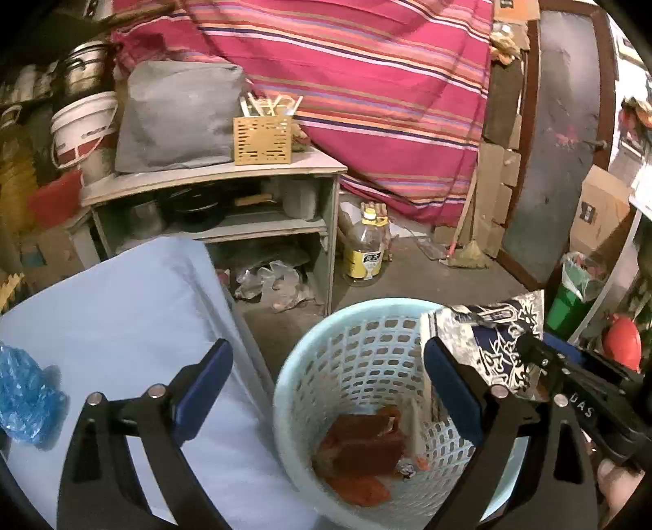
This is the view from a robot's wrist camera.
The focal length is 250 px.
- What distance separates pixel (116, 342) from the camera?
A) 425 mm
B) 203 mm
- B) 203 mm
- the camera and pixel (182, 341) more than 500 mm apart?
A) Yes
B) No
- B) No
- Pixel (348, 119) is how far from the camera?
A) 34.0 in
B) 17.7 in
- A) 34.0 in
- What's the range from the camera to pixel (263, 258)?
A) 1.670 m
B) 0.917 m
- B) 0.917 m
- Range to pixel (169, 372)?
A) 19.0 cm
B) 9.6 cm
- A) 19.0 cm
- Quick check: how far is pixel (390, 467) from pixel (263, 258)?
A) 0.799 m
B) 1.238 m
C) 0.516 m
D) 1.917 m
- A) 0.799 m
